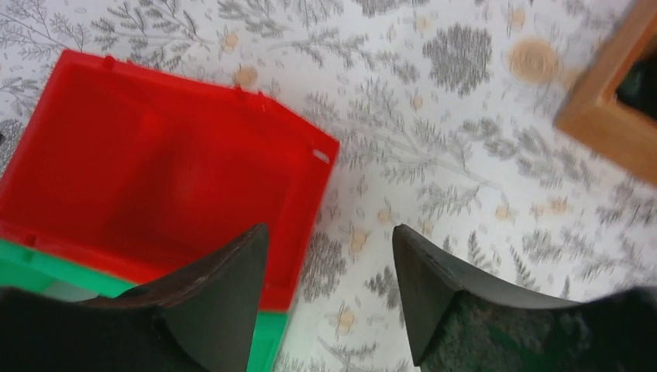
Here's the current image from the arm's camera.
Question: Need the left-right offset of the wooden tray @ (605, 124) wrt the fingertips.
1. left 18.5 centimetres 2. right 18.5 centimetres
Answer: 2

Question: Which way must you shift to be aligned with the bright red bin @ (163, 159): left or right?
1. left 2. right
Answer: 1

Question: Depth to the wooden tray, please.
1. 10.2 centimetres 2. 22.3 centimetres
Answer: 2

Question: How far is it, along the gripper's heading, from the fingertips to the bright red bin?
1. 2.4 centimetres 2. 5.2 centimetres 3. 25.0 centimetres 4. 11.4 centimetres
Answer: 4

